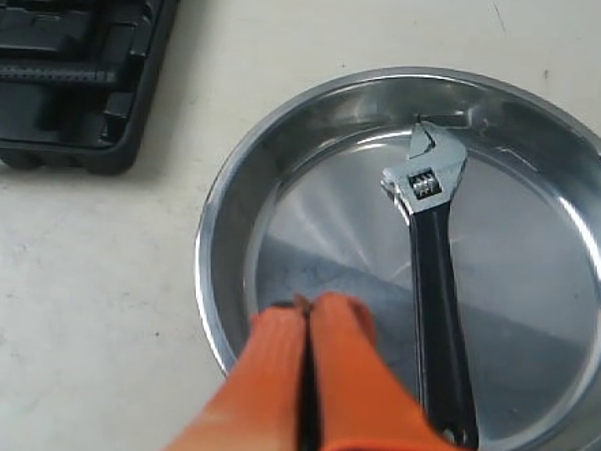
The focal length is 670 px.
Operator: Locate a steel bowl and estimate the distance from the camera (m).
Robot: 208,281, 0.338 m
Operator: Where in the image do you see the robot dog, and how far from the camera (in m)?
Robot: No robot dog in view, so I can't say.
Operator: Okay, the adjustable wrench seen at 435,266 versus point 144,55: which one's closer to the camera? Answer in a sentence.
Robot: The adjustable wrench seen at 435,266 is nearer the lens.
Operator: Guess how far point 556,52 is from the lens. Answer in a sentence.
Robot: It's 0.452 m away.
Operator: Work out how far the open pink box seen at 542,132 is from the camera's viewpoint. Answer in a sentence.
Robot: I'd need a view that shows the open pink box, and this one doesn't.
